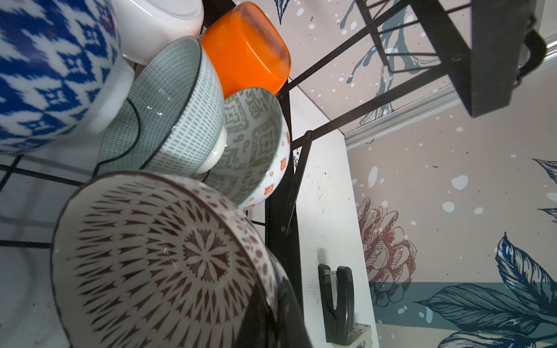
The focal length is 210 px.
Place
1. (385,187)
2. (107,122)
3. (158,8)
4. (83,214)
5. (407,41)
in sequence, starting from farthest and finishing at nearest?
(385,187)
(407,41)
(158,8)
(107,122)
(83,214)

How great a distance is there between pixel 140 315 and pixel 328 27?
0.533 metres

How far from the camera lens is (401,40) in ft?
1.551

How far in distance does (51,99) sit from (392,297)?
2.171ft

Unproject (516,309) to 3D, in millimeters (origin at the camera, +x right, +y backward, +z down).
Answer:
(437, -393, 232)

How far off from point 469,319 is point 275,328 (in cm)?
57.1

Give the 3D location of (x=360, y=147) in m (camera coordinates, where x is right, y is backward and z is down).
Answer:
(0.281, -0.719, -0.086)

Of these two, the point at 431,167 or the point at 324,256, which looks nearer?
the point at 324,256

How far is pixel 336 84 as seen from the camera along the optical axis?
56.8cm

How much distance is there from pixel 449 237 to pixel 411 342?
23.8 cm

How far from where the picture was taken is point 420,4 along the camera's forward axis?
195 mm

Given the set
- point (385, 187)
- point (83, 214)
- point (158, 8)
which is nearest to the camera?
point (83, 214)

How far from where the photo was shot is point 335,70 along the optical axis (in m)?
0.534

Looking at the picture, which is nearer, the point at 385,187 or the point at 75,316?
the point at 75,316

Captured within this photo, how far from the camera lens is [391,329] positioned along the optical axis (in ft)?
1.661

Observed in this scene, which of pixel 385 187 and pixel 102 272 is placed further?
pixel 385 187

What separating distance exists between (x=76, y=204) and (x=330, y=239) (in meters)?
0.400

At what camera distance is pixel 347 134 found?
2.403 ft

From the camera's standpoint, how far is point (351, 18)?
0.434 m

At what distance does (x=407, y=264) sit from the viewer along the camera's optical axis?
0.524 m

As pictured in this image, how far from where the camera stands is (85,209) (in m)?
0.095

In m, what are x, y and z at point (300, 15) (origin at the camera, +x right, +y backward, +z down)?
(0.046, -0.424, -0.307)

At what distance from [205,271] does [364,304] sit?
0.449 m
